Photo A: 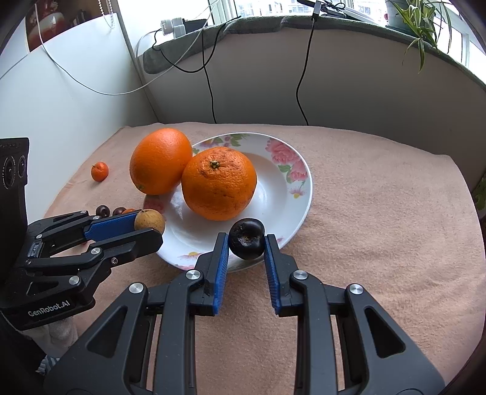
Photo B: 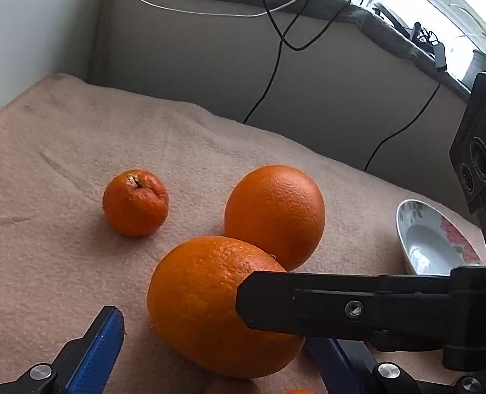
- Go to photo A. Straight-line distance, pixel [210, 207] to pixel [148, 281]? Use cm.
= 10.4
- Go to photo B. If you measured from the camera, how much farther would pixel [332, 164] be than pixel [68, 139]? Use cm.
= 14.0
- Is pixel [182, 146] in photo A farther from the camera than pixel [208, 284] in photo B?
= Yes.
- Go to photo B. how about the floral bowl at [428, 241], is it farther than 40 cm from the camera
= No.
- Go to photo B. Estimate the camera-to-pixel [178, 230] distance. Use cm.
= 19.8
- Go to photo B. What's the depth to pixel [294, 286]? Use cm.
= 8.5
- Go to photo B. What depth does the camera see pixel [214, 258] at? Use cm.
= 11.5
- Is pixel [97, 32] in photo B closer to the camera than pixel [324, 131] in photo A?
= No.
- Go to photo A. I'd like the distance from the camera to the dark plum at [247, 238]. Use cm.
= 11.3
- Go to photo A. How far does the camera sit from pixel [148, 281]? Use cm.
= 15.6
